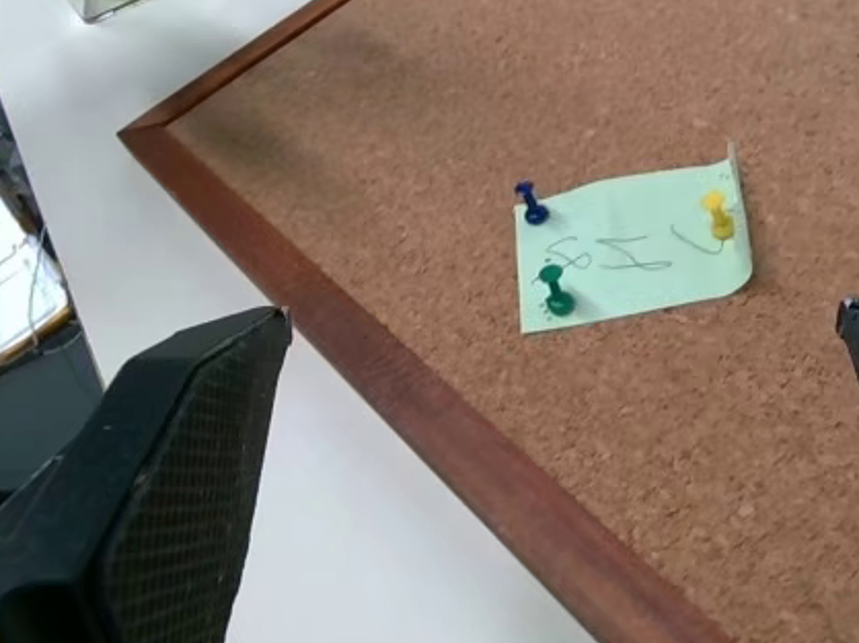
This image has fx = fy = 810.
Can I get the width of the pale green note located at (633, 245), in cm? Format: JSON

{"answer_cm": 6.6}

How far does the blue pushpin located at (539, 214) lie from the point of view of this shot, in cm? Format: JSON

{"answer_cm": 25.0}

